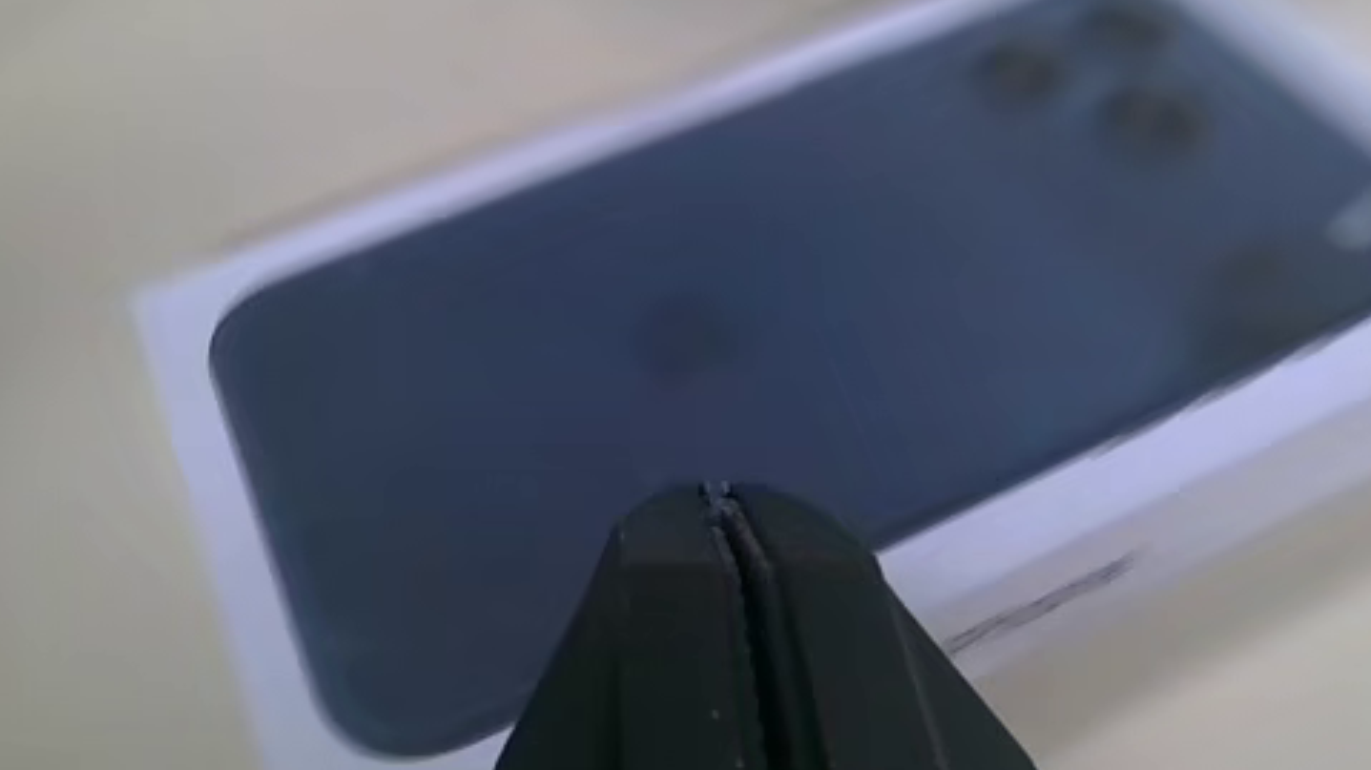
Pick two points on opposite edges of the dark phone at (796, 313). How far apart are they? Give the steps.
True size ≈ 14.4 cm
Edges: (276, 559), (1281, 86)
Apparent size = √((1281 − 276)² + (559 − 86)²) = 1111 px
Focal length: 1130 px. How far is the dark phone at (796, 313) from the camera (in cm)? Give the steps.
Depth = focal length × true size / apparent size = 1130 × 14.4 / 1111 = 14.6 cm
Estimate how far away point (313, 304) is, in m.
0.150
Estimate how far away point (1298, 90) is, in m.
0.151
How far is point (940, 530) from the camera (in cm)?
11.7
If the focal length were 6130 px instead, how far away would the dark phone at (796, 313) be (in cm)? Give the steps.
Depth = focal length × true size / apparent size = 6130 × 14.4 / 1111 = 79.5 cm
